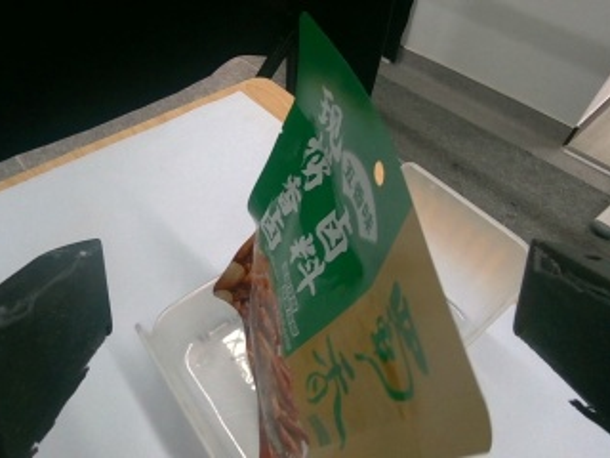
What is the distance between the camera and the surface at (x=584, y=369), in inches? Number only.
3.0
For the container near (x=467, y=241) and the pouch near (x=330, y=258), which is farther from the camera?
container
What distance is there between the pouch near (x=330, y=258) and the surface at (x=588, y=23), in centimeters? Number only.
154.3
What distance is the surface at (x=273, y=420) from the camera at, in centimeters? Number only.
23.5
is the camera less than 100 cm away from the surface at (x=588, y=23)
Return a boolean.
False
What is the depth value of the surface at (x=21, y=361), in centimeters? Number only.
5.8
